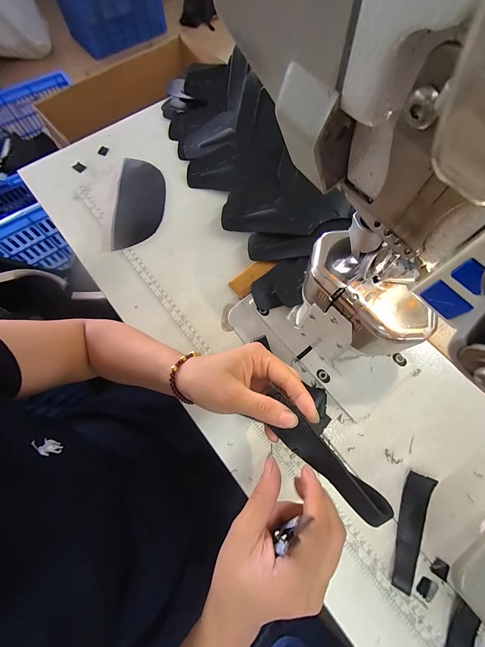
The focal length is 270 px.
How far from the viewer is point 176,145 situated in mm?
490

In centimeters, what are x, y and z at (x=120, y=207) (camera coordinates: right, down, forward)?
(-19.4, -18.4, 43.4)

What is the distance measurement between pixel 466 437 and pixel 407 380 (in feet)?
0.27

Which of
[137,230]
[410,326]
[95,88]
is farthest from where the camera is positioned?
[95,88]

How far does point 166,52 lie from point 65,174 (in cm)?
63.1

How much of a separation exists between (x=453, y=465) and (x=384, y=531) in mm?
106

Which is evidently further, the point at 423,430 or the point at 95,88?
the point at 95,88

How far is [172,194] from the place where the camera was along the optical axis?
0.46 meters

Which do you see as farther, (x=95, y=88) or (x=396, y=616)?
(x=95, y=88)

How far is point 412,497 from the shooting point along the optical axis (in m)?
0.30

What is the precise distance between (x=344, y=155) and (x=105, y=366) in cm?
31.7

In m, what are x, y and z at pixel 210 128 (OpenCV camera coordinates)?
(-0.053, -0.320, 0.449)

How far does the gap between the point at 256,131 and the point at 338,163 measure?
37.8cm

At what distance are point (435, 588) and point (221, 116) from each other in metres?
0.67

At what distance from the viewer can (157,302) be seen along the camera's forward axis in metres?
0.39

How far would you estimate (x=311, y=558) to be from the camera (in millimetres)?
166

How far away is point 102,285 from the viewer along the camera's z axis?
0.40 meters

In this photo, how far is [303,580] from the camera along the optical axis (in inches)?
6.38

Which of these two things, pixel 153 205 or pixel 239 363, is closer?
pixel 239 363

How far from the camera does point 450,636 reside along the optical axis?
265 mm

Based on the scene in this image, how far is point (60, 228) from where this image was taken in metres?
0.43

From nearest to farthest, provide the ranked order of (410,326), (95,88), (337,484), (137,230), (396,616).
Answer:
(410,326)
(337,484)
(396,616)
(137,230)
(95,88)

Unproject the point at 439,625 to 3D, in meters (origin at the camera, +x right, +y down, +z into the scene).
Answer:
(0.194, 0.297, 0.269)
